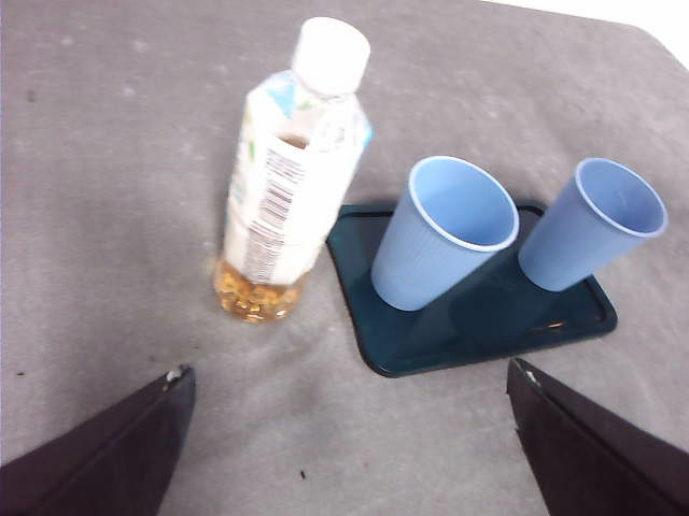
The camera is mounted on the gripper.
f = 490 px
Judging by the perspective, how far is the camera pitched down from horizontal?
52 deg.
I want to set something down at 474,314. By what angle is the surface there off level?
1 deg.
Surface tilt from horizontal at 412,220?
85 deg.
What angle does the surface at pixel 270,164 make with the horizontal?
86 deg.
